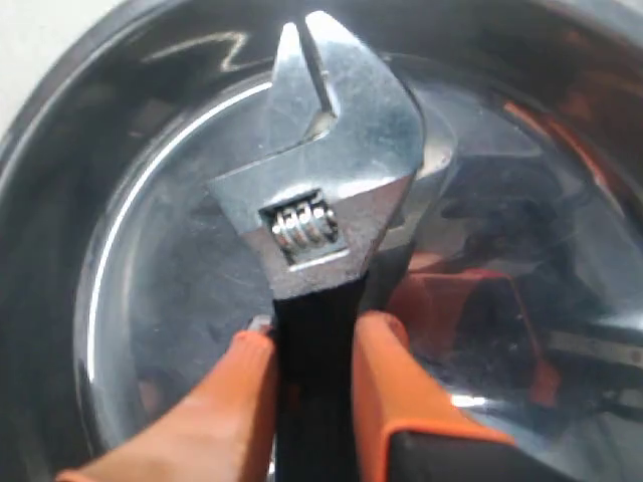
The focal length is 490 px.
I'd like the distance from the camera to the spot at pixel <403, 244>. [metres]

about 0.142 metres

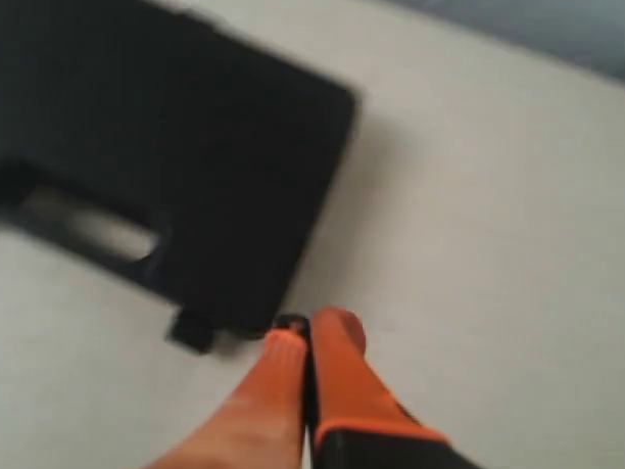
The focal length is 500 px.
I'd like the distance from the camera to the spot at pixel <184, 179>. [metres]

about 0.342 metres

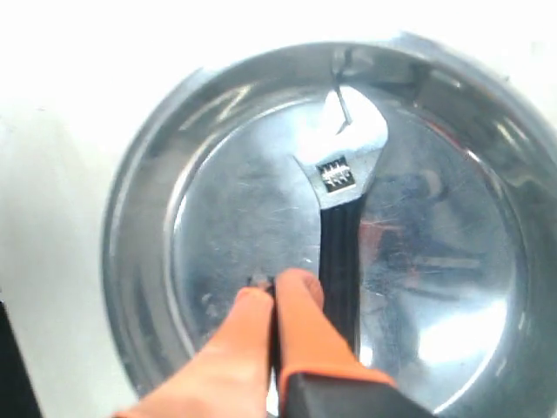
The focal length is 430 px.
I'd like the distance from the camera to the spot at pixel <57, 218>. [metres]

about 0.292 metres

